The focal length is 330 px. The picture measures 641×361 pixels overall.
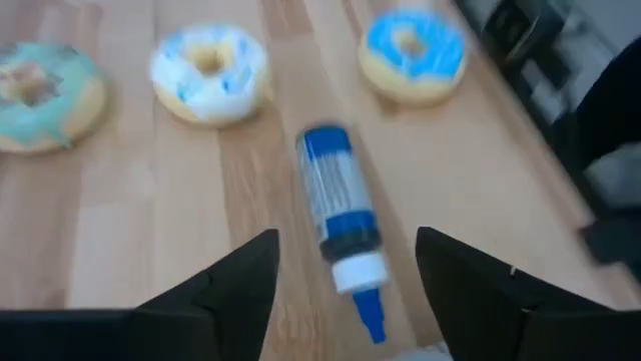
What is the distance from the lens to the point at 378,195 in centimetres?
21.4

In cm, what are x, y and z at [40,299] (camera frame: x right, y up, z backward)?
(-15.1, -6.2, -17.2)

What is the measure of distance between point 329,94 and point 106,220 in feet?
0.567

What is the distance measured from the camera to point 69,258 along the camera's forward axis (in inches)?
7.18

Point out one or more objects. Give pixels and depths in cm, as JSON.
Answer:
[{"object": "blue-capped tube", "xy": [341, 223], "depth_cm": 16.8}]

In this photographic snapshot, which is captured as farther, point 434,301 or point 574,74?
point 574,74

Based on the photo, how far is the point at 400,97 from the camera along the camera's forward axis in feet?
0.795

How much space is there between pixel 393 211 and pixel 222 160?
0.386ft

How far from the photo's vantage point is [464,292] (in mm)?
78

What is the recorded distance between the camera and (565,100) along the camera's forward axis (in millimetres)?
239

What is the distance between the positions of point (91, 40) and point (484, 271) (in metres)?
0.326

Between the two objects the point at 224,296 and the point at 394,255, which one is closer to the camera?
the point at 224,296

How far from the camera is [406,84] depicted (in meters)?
0.233

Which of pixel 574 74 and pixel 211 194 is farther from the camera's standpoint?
pixel 574 74

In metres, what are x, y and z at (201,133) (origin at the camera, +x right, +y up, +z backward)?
(-0.085, 0.035, -0.227)

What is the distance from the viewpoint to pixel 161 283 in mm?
179

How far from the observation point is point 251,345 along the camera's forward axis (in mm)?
77

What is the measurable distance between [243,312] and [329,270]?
0.122 m
